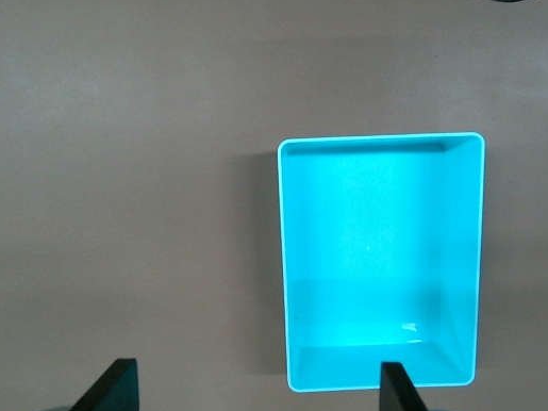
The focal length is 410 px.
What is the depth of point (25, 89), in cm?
56.0
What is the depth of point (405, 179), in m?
0.58
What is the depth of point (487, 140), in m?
0.57
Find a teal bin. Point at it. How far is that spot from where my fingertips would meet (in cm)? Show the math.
Where the fingertips would meet: at (262, 369), depth ≈ 16.4 cm
Teal bin: at (378, 261), depth ≈ 60.4 cm
Ahead = object depth − fingertip depth = 60.4 − 16.4 = 44.0 cm
Right of the fingertips ≈ 14.0 cm
Down from the fingertips ≈ 0.2 cm
Total distance = √(ahead² + right² + down²) = √(44.0² + 14.0² + 0.2²) = 46.2 cm
